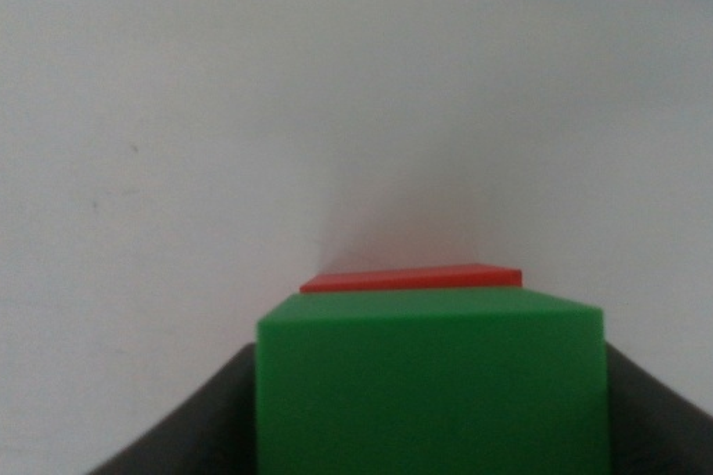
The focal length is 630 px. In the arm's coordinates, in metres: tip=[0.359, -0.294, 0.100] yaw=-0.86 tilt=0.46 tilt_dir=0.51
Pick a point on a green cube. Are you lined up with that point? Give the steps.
Green cube: pixel (432, 391)
Going straight down, the gripper lands at: (433, 379)
Gap right in the image ≈ -0.003 m
Gap up in the image ≈ 0.003 m
Image right, in the arm's axes = (cos(yaw), sin(yaw)) = (cos(-0.86), sin(-0.86)) = (0.652, -0.758)
Image up, in the arm's axes = (-sin(yaw), cos(yaw)) = (0.758, 0.652)
Move = gap right × image right + gap up × image up = -0.003 × (0.652, -0.758) + 0.003 × (0.758, 0.652) = (0.000, 0.004) m
New position = tip + move = (0.359, -0.294) + (0.000, 0.004) = (0.359, -0.290) m
Length of the move = √(0.000² + 0.004²) = 0.004 m
Lined up (within 0.02 m)? 0.004 < 0.02, so yes
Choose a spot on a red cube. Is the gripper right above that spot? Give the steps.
Red cube: pixel (414, 277)
Going straight down, the gripper lands at: (433, 379)
Gap right in the image ≈ 0.003 m
Gap up in the image ≈ 0.019 m
Image right, in the arm's axes = (cos(yaw), sin(yaw)) = (cos(-0.86), sin(-0.86)) = (0.652, -0.758)
Image up, in the arm's axes = (-sin(yaw), cos(yaw)) = (0.758, 0.652)
Move = gap right × image right + gap up × image up = 0.003 × (0.652, -0.758) + 0.019 × (0.758, 0.652) = (0.016, 0.010) m
New position = tip + move = (0.359, -0.294) + (0.016, 0.010) = (0.375, -0.284) m
Length of the move = √(0.016² + 0.010²) = 0.019 m
Lined up (within 0.02 m)? 0.019 < 0.02, so yes
